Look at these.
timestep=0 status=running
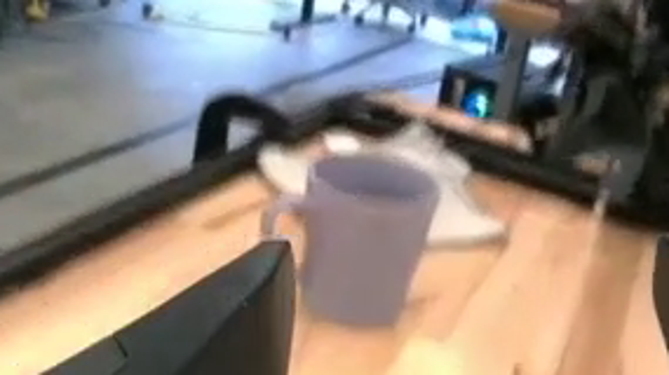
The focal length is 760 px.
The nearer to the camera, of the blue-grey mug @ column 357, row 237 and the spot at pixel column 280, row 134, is the blue-grey mug @ column 357, row 237.
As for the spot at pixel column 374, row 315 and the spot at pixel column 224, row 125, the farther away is the spot at pixel column 224, row 125.
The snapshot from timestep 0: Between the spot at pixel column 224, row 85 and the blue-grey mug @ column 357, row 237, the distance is 306.6cm.
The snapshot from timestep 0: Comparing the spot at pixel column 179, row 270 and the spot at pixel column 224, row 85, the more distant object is the spot at pixel column 224, row 85.
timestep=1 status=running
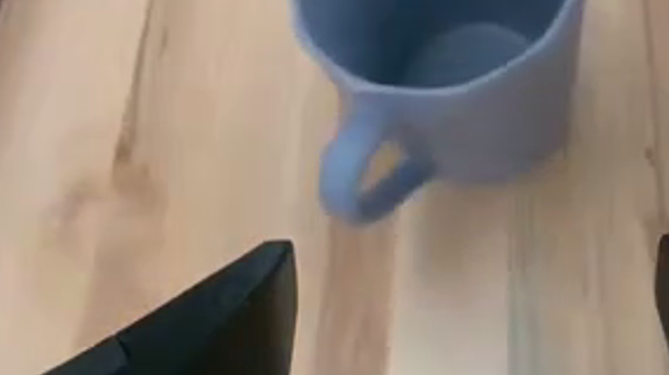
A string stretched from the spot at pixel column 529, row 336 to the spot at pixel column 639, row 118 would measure 9.3cm.
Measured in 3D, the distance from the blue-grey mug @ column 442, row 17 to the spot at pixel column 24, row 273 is 20.9cm.
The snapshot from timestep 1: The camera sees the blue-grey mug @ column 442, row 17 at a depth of 29.3cm.
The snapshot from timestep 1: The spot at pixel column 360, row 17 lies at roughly 25.7cm from the camera.
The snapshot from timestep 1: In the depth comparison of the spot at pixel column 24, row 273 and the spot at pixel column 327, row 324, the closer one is the spot at pixel column 327, row 324.
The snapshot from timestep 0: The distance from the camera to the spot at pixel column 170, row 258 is 56.4cm.
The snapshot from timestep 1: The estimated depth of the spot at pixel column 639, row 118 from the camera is 28.1cm.
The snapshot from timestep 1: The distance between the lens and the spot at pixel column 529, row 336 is 26.7cm.
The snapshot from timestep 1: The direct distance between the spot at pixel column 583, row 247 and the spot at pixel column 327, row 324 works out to 9.9cm.
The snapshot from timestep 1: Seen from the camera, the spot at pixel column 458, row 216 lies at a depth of 29.0cm.
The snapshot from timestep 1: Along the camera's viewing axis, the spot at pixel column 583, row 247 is 27.1cm out.
